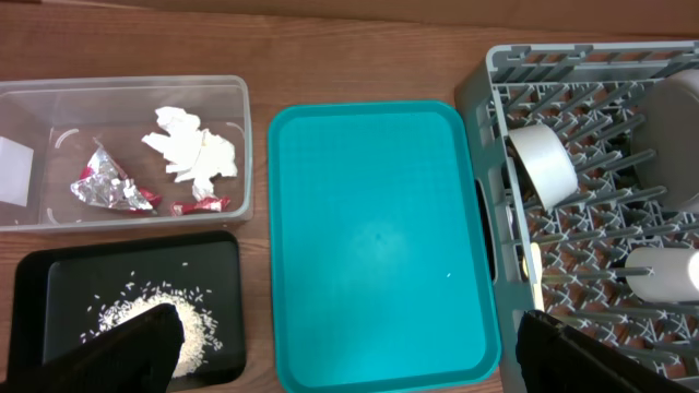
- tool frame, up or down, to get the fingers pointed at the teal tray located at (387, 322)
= down
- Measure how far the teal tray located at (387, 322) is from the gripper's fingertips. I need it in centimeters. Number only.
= 41.9
